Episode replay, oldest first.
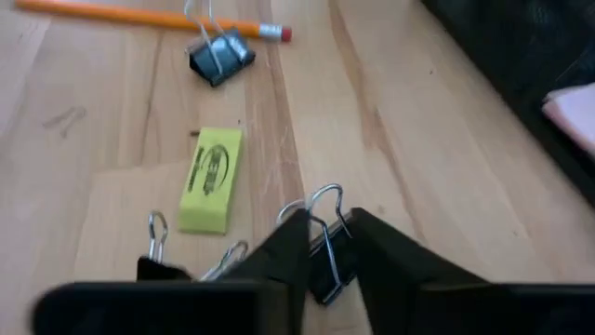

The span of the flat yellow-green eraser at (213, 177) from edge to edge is 2.0 cm.
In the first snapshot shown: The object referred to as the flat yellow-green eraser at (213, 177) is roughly 4.9 cm long.
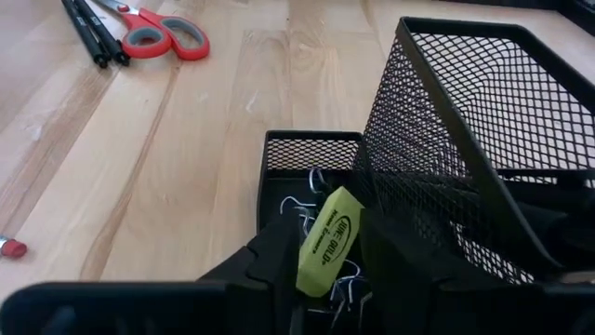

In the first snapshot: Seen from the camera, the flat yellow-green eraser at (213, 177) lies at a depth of 13.0 cm.
